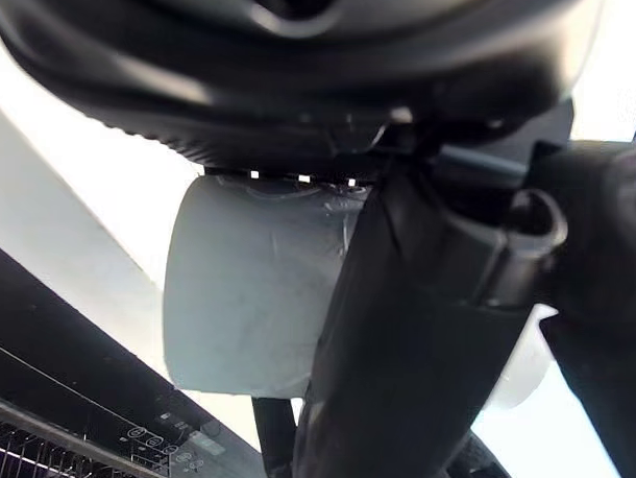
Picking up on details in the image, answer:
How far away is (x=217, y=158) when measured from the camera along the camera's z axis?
8.2 cm

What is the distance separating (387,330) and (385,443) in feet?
0.088

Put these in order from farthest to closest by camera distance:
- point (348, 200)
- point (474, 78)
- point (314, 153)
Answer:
point (348, 200) > point (314, 153) > point (474, 78)

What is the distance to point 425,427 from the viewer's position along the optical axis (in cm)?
6.5

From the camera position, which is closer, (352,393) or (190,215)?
(352,393)

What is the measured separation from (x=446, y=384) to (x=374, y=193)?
1.64 inches

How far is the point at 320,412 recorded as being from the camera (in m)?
0.079

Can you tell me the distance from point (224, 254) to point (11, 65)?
15.7cm

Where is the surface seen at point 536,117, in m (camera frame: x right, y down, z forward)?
(0.039, -0.022, 0.055)

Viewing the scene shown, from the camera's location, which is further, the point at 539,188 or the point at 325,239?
the point at 325,239

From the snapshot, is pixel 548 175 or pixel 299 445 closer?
pixel 548 175

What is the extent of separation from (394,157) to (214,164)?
5.2 centimetres

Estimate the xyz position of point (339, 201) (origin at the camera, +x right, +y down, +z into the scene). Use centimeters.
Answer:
(0.6, -1.1, 9.1)

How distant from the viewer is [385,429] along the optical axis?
67 mm

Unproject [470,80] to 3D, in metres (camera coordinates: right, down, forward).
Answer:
(0.024, -0.025, 0.050)

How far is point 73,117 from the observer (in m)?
0.170

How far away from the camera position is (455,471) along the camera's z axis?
119mm

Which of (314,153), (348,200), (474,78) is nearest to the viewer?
(474,78)

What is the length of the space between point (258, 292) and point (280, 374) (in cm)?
2.5

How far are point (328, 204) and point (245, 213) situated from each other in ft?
0.080

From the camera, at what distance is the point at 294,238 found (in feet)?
0.297

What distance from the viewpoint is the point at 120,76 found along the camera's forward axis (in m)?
0.054

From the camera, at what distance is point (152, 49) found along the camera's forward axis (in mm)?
51
